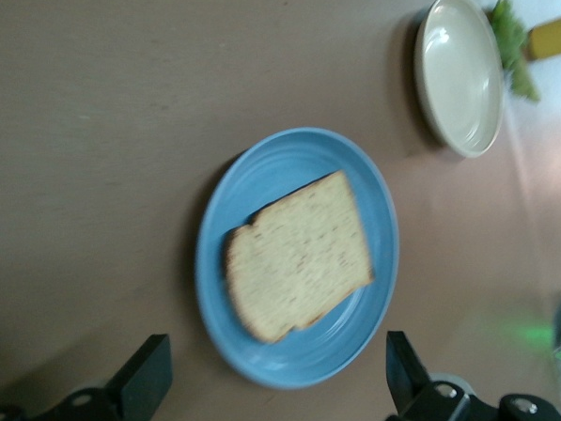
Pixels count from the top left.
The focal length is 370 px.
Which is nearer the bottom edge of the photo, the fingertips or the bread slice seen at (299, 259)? The fingertips are closer to the bottom edge than the bread slice seen at (299, 259).
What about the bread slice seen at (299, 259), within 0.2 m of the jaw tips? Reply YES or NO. YES
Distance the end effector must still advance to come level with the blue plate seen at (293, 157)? It's 0.14 m.
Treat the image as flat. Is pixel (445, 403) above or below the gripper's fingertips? In the image, pixel (445, 403) is below the gripper's fingertips.
